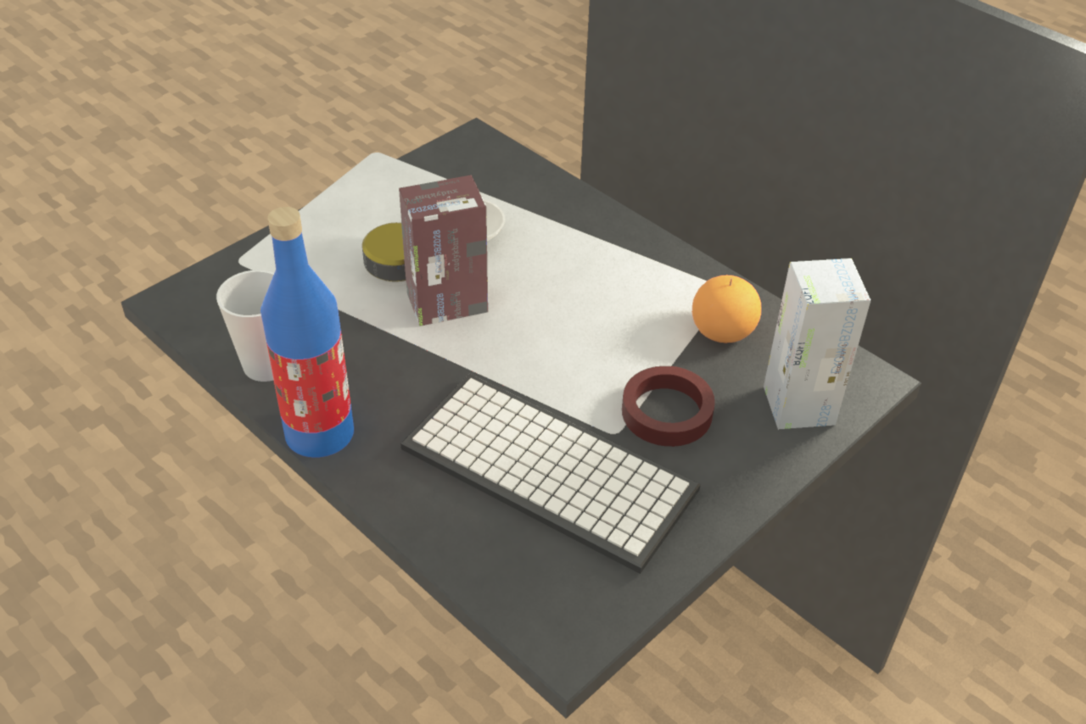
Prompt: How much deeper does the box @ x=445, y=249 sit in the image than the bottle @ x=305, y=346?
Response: 0.20 m

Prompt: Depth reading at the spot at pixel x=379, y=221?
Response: 1.61 m

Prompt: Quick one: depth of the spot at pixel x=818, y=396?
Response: 1.32 m

